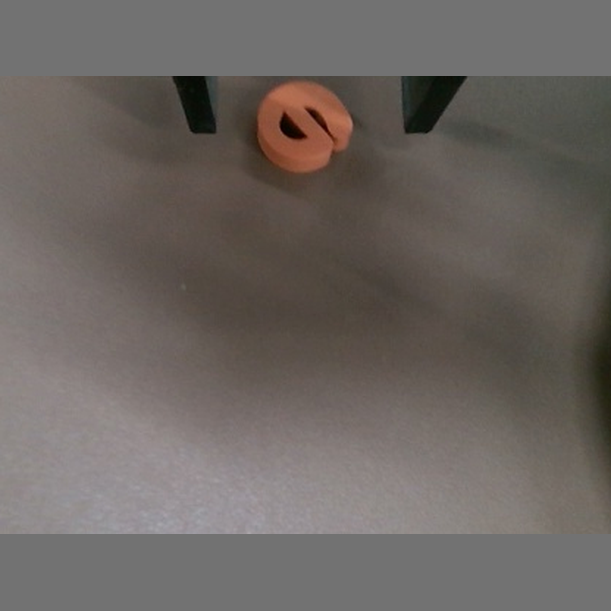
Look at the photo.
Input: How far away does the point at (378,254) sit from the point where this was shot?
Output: 161mm
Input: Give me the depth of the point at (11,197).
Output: 157mm
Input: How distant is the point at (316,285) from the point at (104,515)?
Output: 81mm
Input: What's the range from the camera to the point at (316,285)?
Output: 157mm
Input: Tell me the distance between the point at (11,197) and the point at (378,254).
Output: 105mm
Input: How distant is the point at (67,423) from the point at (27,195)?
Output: 66mm
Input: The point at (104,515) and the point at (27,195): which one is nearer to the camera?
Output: the point at (104,515)
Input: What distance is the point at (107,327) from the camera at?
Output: 150mm
